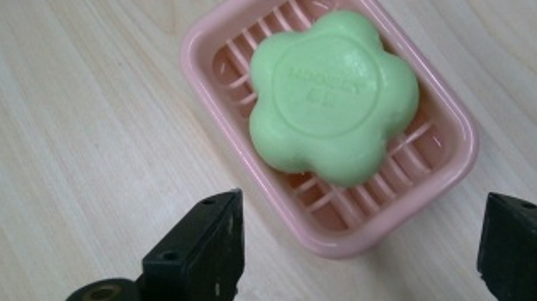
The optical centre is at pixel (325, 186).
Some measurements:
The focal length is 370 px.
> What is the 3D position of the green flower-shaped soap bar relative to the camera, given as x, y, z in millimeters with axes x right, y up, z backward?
(4, 34, -131)
